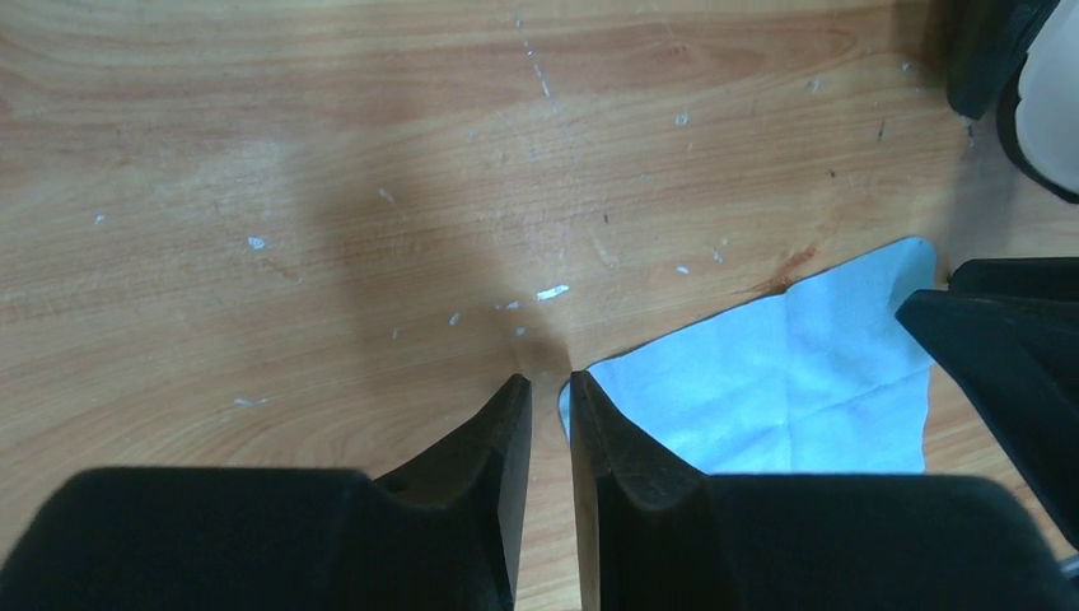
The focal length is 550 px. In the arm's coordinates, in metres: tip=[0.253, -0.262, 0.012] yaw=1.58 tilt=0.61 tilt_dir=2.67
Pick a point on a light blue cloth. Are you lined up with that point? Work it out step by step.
Light blue cloth: pixel (780, 388)
Spot straight below the gripper: (542, 373)
Error right in the image ≈ 0.083 m
Error up in the image ≈ -0.017 m
Image right, in the arm's axes = (cos(yaw), sin(yaw)) = (cos(1.58), sin(1.58)) = (-0.009, 1.000)
Image up, in the arm's axes = (-sin(yaw), cos(yaw)) = (-1.000, -0.009)
Move = error right × image right + error up × image up = 0.083 × (-0.009, 1.000) + (-0.017) × (-1.000, -0.009) = (0.016, 0.083) m
Goal = tip + move = (0.253, -0.262) + (0.016, 0.083) = (0.269, -0.179) m
Distance to move = √(0.016² + 0.083²) = 0.085 m
Lined up (within 0.02 m)? 0.085 ≥ 0.02, so no
